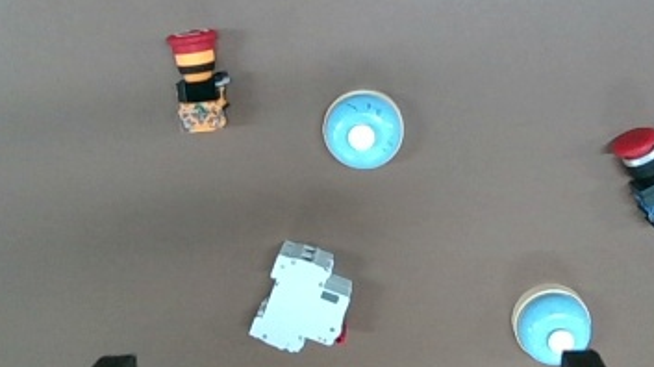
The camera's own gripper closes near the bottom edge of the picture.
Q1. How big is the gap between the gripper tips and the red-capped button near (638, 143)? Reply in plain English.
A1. The gap between the jaw tips and the red-capped button near (638, 143) is about 17.3 inches.

